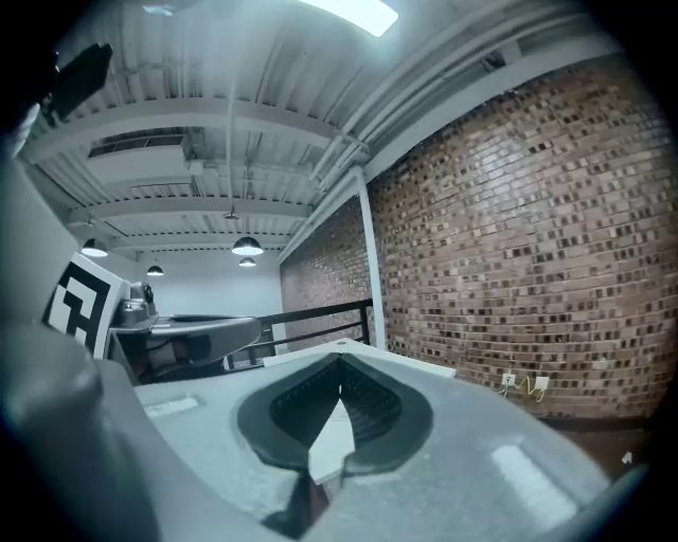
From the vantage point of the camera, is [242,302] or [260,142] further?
[242,302]

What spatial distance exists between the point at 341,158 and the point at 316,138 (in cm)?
36.7

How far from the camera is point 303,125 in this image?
1.26 m

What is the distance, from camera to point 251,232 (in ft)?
13.73

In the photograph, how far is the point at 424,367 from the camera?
1.914ft

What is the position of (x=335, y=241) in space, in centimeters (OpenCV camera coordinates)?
(-10.1, -49.2, 253.0)

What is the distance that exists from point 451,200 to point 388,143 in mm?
1145

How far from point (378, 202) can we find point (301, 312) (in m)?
1.42

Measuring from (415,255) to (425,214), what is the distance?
37.2 centimetres

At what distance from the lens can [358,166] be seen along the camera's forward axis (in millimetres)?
1706

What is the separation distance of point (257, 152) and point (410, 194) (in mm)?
1973

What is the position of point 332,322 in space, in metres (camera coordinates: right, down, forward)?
(-0.167, 0.872, 2.734)

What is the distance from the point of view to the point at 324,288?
2.93m

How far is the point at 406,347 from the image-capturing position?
1446 mm

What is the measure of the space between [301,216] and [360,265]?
6.212 feet

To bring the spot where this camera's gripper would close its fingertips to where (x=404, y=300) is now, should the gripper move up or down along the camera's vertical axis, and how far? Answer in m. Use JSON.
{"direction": "down", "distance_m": 0.213}

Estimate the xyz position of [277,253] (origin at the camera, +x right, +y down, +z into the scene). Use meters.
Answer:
(-2.551, -0.755, 6.056)

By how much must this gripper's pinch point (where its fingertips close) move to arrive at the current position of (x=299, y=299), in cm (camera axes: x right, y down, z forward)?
(-114.5, 66.7, 414.3)

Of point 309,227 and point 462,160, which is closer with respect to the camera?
point 462,160

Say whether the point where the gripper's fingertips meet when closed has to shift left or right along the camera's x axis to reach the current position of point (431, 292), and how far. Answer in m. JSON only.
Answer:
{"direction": "right", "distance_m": 0.759}

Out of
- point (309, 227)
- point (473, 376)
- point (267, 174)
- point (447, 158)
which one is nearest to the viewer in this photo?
point (473, 376)

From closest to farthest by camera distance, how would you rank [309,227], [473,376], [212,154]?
[473,376]
[212,154]
[309,227]

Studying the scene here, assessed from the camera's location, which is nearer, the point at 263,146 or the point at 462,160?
the point at 462,160

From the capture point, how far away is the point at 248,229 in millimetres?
3982

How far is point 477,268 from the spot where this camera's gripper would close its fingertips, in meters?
1.26

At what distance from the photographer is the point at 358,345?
38.18 inches

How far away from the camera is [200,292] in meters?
4.34
